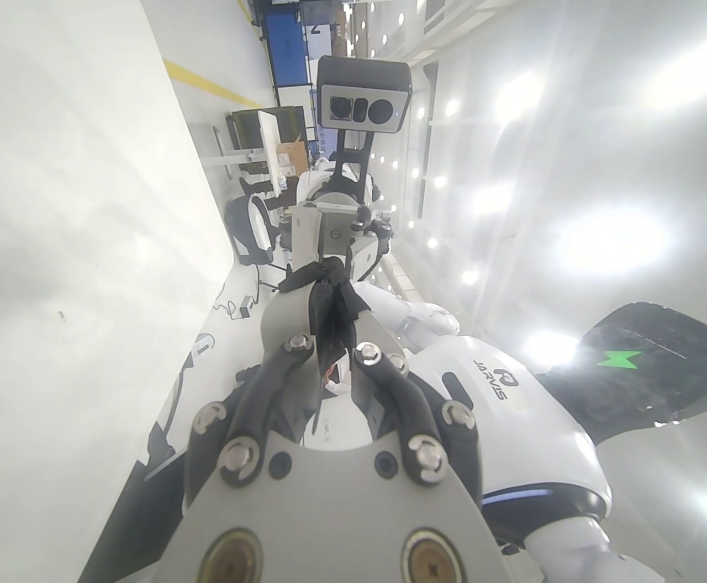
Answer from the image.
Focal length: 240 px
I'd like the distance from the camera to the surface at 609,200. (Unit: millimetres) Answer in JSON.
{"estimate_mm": 3199}
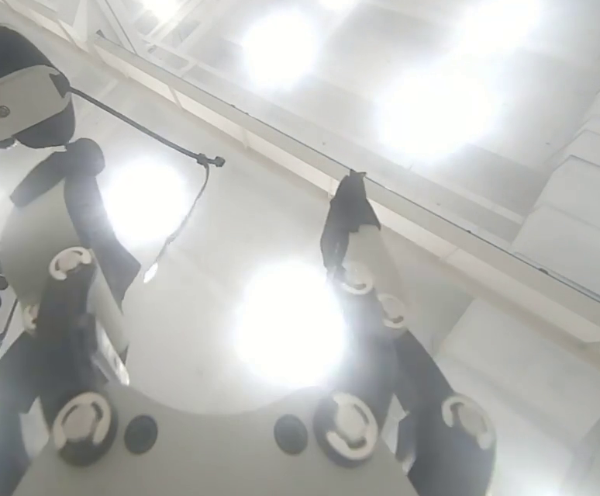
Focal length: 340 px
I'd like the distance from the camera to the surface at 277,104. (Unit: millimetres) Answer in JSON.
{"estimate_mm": 4399}
